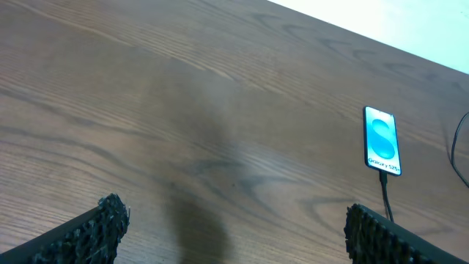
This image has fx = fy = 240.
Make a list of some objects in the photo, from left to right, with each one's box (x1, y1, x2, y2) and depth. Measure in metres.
smartphone: [363, 106, 402, 176]; 0.497 m
black cable: [380, 170, 394, 223]; 0.461 m

